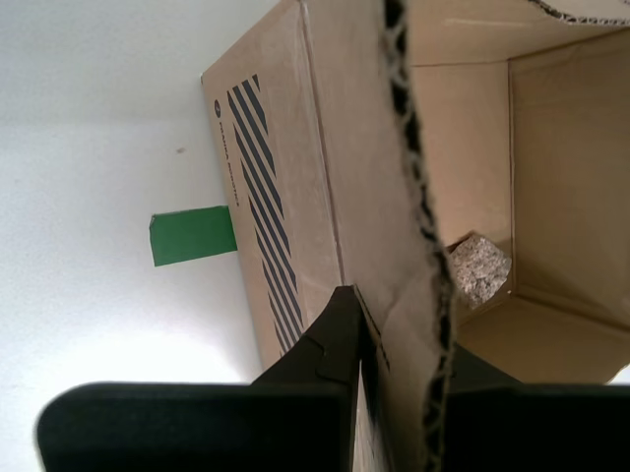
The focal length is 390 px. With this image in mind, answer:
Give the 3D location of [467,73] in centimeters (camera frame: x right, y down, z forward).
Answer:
(10.2, -11.9, 27.2)

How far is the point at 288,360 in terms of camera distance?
64 mm

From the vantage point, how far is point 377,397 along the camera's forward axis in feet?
0.280

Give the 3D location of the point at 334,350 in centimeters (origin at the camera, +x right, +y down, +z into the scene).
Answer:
(0.2, 1.9, 6.7)

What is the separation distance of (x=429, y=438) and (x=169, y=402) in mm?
41

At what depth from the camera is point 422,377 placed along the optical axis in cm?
6.0

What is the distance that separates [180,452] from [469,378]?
1.65 inches

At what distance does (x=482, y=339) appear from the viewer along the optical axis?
282 millimetres

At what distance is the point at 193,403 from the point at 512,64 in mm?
330

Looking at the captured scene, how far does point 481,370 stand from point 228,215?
176 millimetres

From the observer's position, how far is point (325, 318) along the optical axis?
82 millimetres

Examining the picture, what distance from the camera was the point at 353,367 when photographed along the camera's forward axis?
2.49 inches

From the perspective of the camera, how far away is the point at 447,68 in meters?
0.263

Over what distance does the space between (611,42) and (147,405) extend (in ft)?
0.983

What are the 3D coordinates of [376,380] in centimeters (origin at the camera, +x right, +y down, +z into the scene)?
(1.2, 3.1, 8.6)

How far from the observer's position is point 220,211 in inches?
8.50

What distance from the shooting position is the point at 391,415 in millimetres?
77
